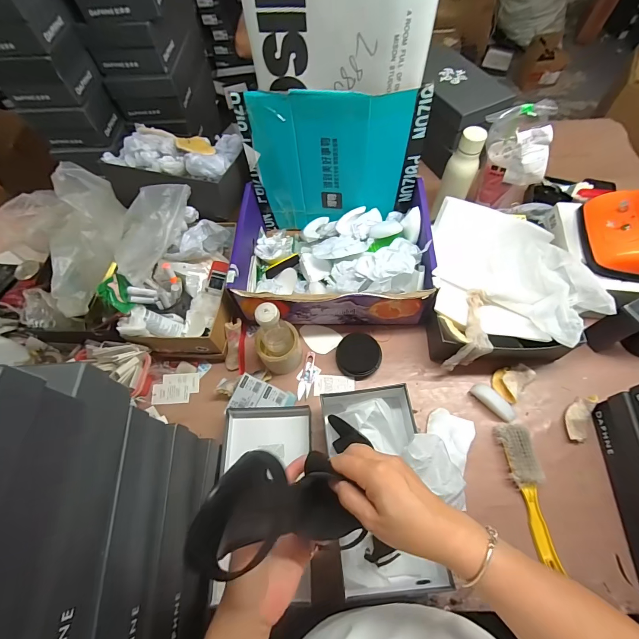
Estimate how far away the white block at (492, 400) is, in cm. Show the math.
Opposite edges: (474, 385), (514, 419)
Actual span ≈ 10.3 cm
Span in pixels = √((514 - 474)² + (419 - 385)²) = 52 px
Focal length ≈ 330 px
Distance = focal length × actual span / span in pixels = 330 × 10.3 / 52 = 65.4 cm
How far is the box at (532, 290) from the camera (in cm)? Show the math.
Opposite edges: (432, 309), (616, 308)
Actual span ≈ 38.5 cm
Span in pixels = √((616 - 432)² + (309 - 308)²) = 184 px
Distance = focal length × actual span / span in pixels = 330 × 38.5 / 184 = 69.0 cm
